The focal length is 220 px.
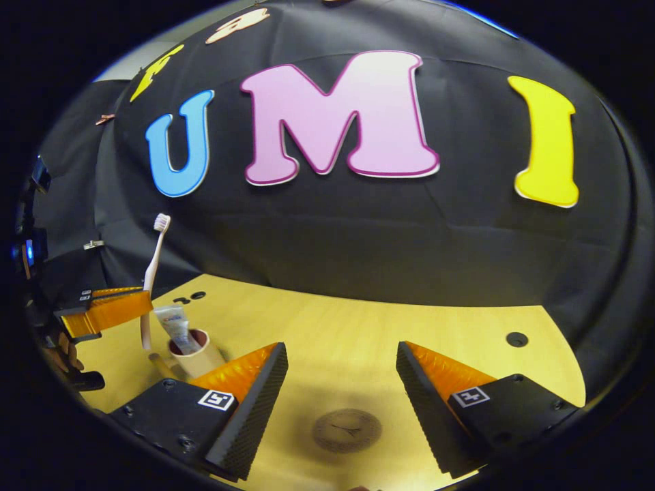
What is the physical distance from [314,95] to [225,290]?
0.63 metres

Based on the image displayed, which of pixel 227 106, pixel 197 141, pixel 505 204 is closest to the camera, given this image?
pixel 505 204

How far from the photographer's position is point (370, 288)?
0.49 m

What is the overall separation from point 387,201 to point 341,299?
31.3cm

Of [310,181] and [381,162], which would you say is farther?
[310,181]

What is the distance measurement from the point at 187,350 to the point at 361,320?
1.181ft

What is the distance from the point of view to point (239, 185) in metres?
0.44

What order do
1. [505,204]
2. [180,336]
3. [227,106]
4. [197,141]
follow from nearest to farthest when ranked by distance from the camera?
1. [180,336]
2. [505,204]
3. [227,106]
4. [197,141]

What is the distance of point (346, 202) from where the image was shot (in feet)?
1.29

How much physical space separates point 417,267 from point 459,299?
151 mm

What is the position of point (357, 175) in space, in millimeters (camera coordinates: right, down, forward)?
(52, -138, 360)

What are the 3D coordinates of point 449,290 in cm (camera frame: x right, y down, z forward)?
(27.0, 11.2, 42.5)

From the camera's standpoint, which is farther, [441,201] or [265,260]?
[265,260]

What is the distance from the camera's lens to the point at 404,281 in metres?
0.45

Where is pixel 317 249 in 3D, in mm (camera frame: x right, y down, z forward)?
(-22, 11, 477)

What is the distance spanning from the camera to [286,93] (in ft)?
1.02

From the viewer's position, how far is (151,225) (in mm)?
583

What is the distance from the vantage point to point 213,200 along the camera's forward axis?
1.604ft

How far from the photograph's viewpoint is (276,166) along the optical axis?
0.39 meters

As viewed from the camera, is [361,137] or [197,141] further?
[197,141]

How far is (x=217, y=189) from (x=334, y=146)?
0.996ft

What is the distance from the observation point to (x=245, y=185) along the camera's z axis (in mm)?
435

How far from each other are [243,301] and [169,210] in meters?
0.41
